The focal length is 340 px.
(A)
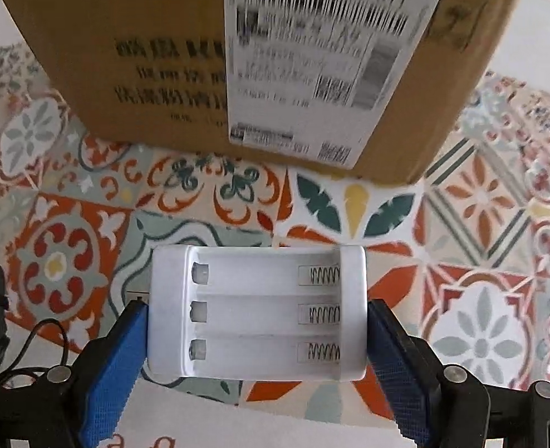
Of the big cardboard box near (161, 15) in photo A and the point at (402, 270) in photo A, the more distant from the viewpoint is the point at (402, 270) in photo A.
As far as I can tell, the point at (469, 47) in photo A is 10.4 centimeters from the camera.
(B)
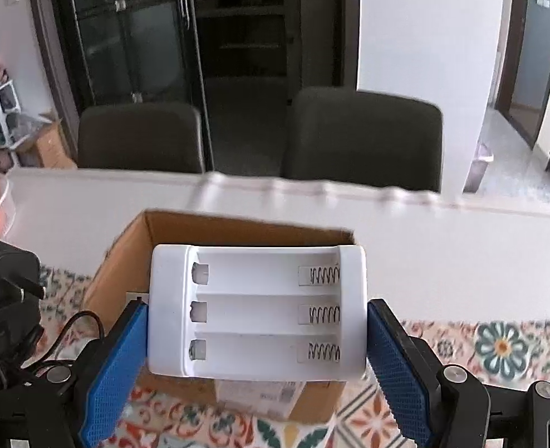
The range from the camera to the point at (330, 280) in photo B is 11.6 centimeters.
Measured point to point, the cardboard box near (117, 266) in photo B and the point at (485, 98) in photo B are 153.0 centimeters apart.
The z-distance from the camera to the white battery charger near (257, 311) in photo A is 11.6 centimeters.
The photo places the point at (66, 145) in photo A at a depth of 23.3 centimeters.
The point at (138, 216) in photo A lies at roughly 20.8 centimeters from the camera.
